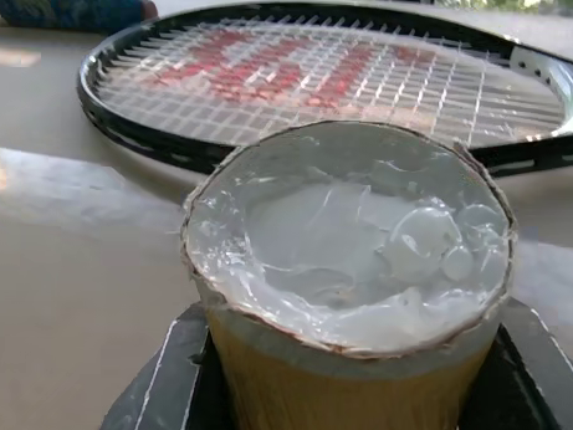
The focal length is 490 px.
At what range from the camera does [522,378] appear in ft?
0.207

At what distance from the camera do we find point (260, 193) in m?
0.078

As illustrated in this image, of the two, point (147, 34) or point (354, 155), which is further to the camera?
point (147, 34)

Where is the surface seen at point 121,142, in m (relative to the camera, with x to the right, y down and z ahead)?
(-0.086, -0.038, 0.260)

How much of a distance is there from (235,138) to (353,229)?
0.205 meters

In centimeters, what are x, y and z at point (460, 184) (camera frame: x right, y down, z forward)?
(2.7, -0.5, 7.6)

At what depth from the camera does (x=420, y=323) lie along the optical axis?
2.39 inches

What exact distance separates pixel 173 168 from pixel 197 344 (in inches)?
8.40

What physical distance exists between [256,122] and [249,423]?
9.22 inches

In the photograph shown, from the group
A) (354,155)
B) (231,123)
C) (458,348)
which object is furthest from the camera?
(231,123)

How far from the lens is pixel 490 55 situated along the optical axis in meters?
0.340

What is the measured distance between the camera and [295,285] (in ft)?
0.216

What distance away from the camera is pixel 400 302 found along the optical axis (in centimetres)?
6.3

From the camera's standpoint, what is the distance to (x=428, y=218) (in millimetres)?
73

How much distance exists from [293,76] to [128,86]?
11.1cm

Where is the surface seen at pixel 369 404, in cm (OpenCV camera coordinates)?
(1.1, 2.4, 6.1)

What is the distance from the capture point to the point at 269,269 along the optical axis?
0.068 meters

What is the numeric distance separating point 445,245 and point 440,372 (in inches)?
0.70

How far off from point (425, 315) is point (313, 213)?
0.91 inches

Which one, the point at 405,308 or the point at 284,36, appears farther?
the point at 284,36

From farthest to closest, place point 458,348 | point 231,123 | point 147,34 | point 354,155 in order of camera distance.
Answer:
point 147,34, point 231,123, point 354,155, point 458,348

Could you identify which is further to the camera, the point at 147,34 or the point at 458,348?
the point at 147,34

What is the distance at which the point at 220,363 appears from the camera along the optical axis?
7.1cm
